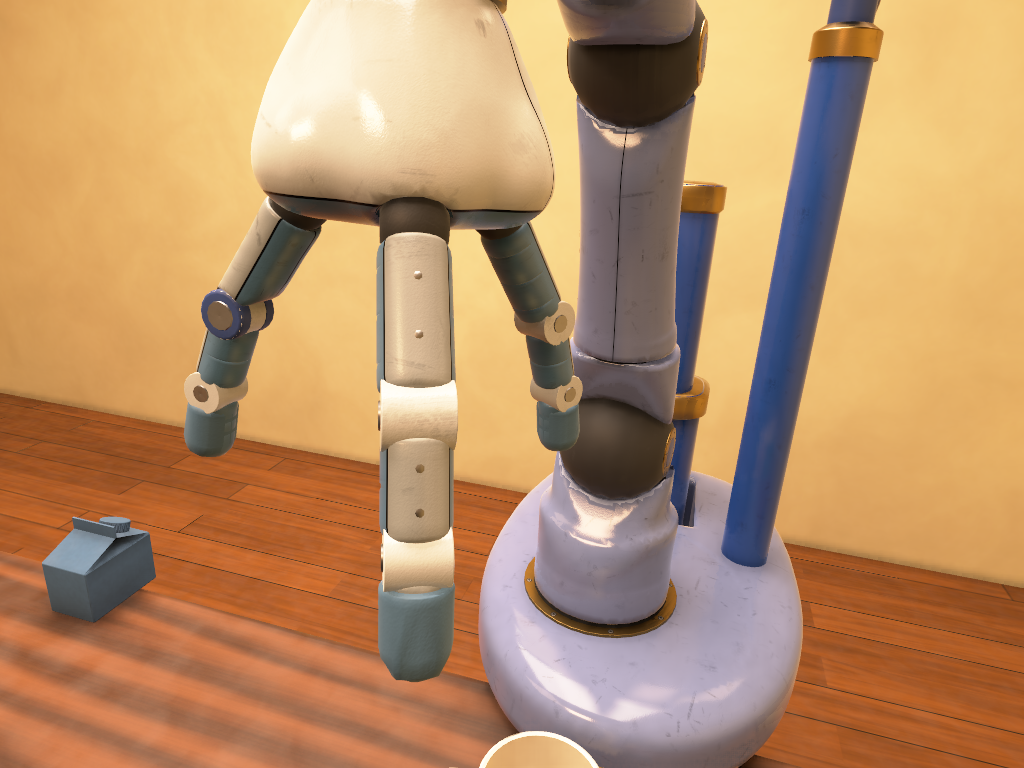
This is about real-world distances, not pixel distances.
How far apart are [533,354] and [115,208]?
3005 millimetres

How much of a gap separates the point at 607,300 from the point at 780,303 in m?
0.23

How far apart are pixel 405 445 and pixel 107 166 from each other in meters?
3.08

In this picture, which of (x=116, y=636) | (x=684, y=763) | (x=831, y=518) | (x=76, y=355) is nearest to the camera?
(x=684, y=763)

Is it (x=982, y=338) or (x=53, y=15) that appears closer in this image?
(x=982, y=338)

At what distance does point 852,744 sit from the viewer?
151.3 centimetres

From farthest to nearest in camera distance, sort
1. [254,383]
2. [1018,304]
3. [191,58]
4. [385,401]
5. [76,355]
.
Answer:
[76,355] > [254,383] > [191,58] > [1018,304] > [385,401]

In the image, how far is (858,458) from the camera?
215.2 cm

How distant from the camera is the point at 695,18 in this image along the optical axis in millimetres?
422

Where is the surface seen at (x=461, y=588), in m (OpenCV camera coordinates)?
(-0.152, 0.616, 1.975)

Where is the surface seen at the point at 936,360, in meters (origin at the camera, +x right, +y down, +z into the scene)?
(1.293, -0.072, 1.997)

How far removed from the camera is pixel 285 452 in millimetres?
2769

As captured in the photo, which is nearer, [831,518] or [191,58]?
[831,518]

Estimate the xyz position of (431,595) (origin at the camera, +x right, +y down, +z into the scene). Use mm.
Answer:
(-19, 49, 152)

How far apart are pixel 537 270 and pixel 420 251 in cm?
8.5

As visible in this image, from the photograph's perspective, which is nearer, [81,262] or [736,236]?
[736,236]

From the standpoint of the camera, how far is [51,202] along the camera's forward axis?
276.9 centimetres

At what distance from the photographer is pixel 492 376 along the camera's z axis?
243.6 cm

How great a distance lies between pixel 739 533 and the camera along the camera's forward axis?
0.74 meters

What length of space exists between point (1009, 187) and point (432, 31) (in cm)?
221.0

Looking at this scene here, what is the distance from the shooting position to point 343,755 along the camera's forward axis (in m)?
0.57

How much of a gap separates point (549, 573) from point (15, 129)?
318.3cm

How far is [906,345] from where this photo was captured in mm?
2008
